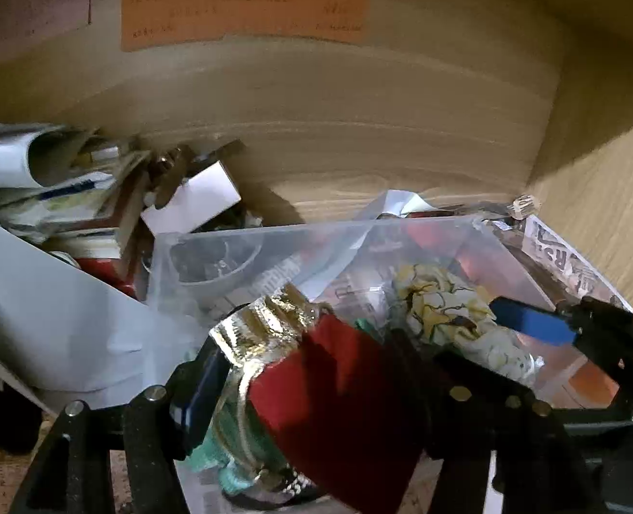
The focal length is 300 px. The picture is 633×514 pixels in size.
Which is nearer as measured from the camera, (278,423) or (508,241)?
(278,423)

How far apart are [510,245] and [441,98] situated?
216 mm

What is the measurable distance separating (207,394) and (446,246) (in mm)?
236

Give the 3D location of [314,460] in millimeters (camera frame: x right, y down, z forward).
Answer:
(0, 69, 83)

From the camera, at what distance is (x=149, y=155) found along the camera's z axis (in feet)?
0.683

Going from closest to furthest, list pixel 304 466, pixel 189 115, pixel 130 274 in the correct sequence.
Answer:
1. pixel 304 466
2. pixel 130 274
3. pixel 189 115

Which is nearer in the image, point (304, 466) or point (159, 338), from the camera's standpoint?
point (304, 466)

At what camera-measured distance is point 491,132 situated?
302 millimetres

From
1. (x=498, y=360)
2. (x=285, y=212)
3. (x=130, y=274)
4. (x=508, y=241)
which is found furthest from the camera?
(x=508, y=241)

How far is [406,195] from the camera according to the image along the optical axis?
1.067 feet

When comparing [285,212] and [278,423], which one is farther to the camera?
[285,212]

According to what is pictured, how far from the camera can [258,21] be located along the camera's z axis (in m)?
0.178

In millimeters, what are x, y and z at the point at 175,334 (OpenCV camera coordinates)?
(-77, 42, 145)

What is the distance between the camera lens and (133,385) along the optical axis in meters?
0.158

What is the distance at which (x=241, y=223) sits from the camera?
0.247 meters

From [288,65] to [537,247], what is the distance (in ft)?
1.327

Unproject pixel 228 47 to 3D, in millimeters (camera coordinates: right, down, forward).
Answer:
(-69, -168, 187)

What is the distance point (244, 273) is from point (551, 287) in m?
0.354

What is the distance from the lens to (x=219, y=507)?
10.6cm

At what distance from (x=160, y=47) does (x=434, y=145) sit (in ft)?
0.954

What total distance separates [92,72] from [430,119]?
0.330 metres

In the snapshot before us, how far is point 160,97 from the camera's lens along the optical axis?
19.6cm

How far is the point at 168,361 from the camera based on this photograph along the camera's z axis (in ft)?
0.394
